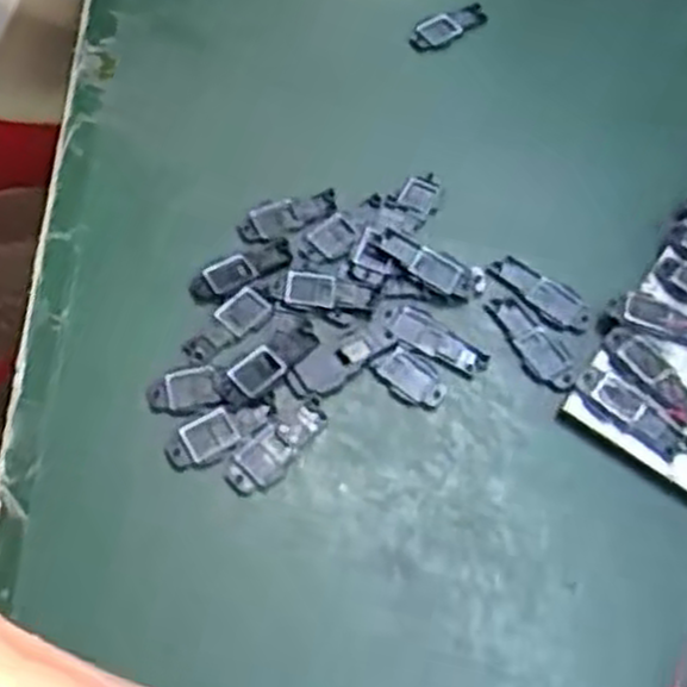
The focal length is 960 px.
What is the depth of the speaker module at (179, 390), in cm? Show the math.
Opposite edges: (147, 398), (219, 386)
True span ≈ 2.5 cm
Span in the image = √((219 - 147)² + (398 - 386)²) = 73 px
Distance = focal length · true span / span in the image = 960 · 2.5 / 73 = 32.9 cm
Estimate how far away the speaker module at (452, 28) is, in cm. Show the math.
Opposite edges: (410, 46), (484, 11)
True span ≈ 3.7 cm
Span in the image = √((484 - 410)² + (46 - 11)²) = 82 px
Distance = focal length · true span / span in the image = 960 · 3.7 / 82 = 43.3 cm
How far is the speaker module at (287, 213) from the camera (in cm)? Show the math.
Opposite edges: (237, 230), (336, 202)
True span ≈ 4.0 cm
Span in the image = √((336 - 237)² + (230 - 202)²) = 103 px
Distance = focal length · true span / span in the image = 960 · 4.0 / 103 = 37.3 cm
